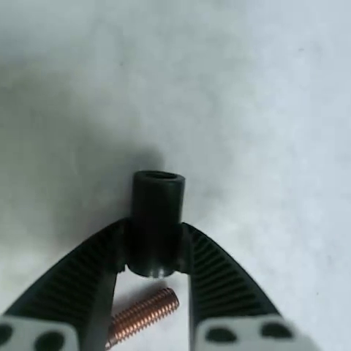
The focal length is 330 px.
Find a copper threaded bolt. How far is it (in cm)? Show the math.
Location: (141, 313)
Opposite edges: (131, 305), (144, 328)
Size in pixels = √((144 − 131)² + (328 − 305)²) = 26 px
Actual size ≈ 1.0 cm
Depth = focal length × actual size ÷ size in pixels = 330 × 1.0 ÷ 26 = 12.7 cm
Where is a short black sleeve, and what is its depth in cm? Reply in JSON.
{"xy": [159, 200], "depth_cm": 11.4}
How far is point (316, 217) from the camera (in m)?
0.173
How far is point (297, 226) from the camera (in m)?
0.169
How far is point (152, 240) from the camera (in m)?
0.117
